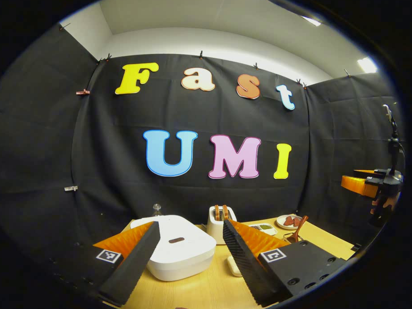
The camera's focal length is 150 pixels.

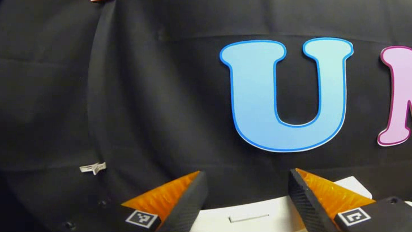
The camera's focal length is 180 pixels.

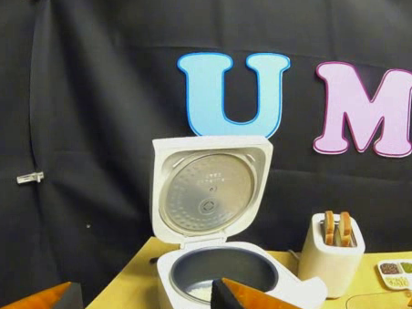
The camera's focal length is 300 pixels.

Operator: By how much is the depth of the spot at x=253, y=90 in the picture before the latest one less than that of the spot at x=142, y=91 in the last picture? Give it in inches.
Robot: 18.0 inches
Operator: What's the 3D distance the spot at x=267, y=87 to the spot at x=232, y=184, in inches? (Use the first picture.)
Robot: 35.3 inches
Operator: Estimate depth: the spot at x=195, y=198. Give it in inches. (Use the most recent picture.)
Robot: 21.7 inches
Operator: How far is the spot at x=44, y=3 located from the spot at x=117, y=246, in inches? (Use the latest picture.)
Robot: 40.9 inches
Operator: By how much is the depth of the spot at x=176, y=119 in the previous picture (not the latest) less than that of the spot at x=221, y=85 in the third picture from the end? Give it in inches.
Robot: 16.0 inches
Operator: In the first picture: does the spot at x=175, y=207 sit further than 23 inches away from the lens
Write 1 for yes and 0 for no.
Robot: 1
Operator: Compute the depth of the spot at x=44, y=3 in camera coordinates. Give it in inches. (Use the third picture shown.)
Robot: 30.8 inches
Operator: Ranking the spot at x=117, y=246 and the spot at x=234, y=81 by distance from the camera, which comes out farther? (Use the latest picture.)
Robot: the spot at x=117, y=246
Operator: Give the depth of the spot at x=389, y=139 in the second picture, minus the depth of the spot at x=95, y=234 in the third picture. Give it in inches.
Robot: -27.0 inches
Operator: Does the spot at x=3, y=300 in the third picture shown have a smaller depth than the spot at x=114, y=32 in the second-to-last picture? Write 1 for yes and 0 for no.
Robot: 0
